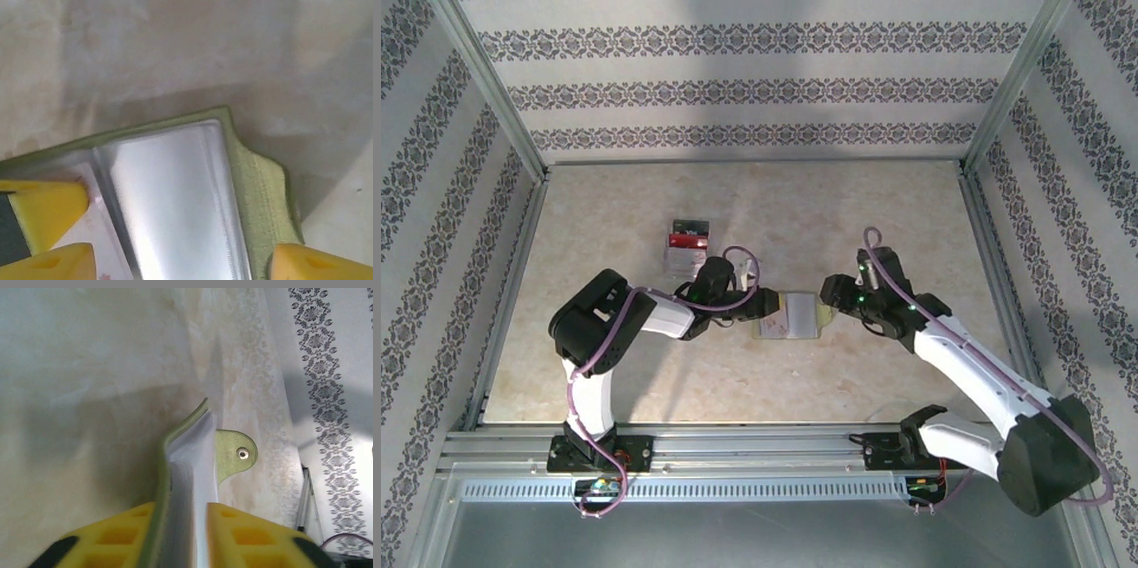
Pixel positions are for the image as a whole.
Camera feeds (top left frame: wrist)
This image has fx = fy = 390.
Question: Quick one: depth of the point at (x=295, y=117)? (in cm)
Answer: around 20.7 cm

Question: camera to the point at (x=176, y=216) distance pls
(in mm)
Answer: around 211 mm

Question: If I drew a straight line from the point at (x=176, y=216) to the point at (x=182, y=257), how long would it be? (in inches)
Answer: around 0.9 in

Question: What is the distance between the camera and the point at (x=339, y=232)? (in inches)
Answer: around 7.6 in

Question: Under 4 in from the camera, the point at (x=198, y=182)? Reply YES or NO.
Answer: NO

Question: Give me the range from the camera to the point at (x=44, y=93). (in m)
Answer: around 0.296 m

